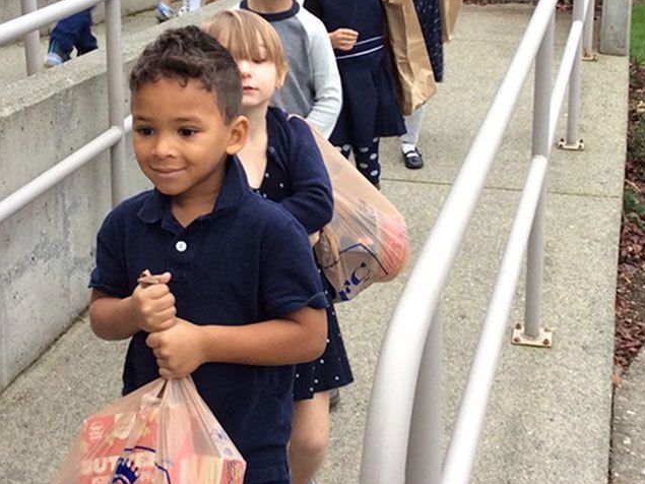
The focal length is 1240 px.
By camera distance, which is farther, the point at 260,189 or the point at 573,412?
the point at 573,412

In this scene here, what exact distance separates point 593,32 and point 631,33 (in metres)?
1.50

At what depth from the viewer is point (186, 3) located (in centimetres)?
701

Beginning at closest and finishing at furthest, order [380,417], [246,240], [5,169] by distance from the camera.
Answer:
[380,417] < [246,240] < [5,169]

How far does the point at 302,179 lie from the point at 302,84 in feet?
2.94

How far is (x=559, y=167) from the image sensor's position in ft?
18.3

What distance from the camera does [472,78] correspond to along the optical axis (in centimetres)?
725

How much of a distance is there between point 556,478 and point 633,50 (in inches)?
248

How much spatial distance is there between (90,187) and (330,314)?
1.62 meters

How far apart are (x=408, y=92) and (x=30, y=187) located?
73.0 inches

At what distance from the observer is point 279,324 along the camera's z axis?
6.38 feet

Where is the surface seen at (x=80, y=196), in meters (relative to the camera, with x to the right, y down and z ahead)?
(-0.75, -0.14, 3.85)

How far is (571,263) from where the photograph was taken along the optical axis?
4.49m

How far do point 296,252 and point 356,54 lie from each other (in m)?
2.62

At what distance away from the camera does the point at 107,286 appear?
6.54 feet

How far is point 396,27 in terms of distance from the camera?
4735 mm

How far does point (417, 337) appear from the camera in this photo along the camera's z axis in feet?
4.25

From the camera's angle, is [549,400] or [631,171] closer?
[549,400]

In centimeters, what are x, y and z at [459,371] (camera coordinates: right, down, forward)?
(41, 38, 371)

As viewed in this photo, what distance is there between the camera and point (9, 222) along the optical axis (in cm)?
342

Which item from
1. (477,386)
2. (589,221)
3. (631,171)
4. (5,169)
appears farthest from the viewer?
(631,171)

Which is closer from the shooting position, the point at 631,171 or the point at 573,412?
the point at 573,412

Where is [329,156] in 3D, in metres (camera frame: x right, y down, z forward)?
(0.02, -0.18, 2.63)
